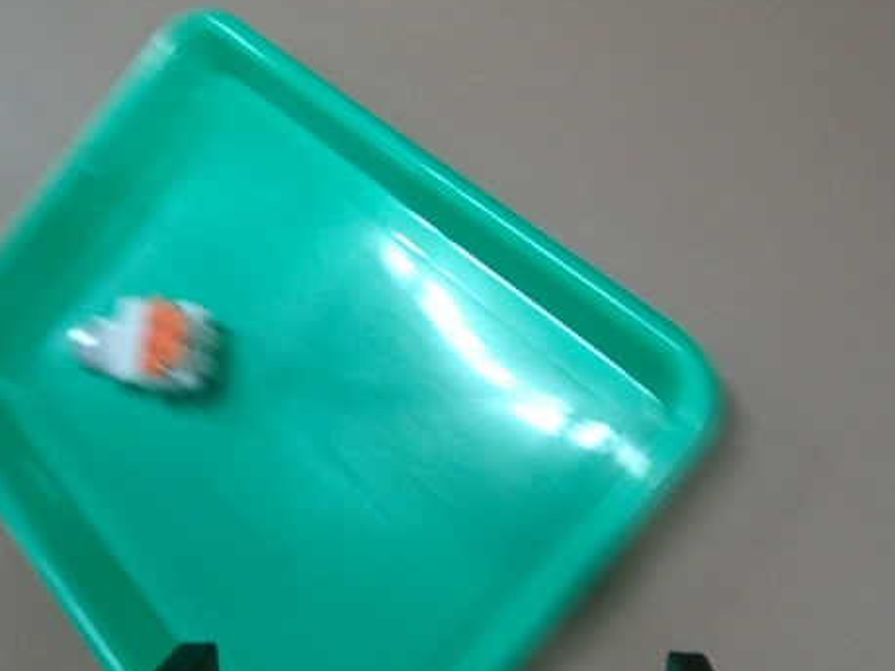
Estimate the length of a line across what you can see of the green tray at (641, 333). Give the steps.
Physical size ≈ 25.0 cm
Edge pixels: (89, 646), (477, 188)
Size in the image = √((477 − 89)² + (646 − 188)²) = 600 px
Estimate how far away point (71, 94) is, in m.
0.431
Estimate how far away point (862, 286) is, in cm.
27.3
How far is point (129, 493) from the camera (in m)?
0.359
